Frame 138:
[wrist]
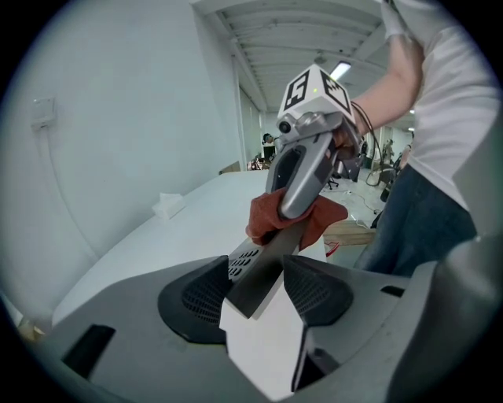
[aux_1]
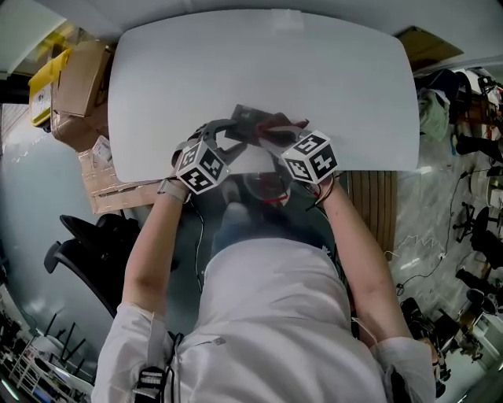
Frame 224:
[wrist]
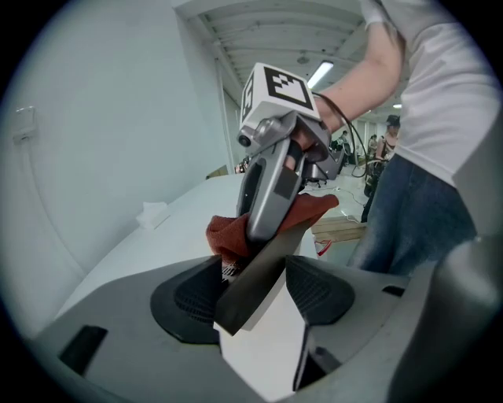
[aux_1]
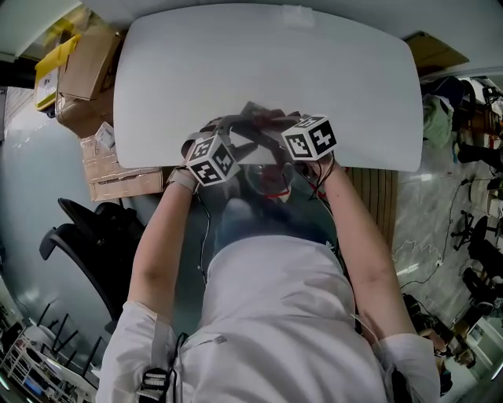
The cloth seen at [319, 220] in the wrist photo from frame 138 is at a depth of 13 centimetres.
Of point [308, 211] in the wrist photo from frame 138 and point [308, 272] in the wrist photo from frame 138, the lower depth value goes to point [308, 272] in the wrist photo from frame 138.
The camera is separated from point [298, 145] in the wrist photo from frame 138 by 14 centimetres.
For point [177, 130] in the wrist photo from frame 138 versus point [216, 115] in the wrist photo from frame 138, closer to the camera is point [177, 130] in the wrist photo from frame 138.
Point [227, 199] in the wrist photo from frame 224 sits 46 centimetres from the camera.
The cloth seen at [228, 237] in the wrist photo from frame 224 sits 9 centimetres from the camera.
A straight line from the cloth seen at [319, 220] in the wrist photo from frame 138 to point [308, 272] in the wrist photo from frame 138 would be 9 centimetres long.
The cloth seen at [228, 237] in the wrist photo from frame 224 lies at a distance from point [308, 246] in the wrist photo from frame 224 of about 19 centimetres.
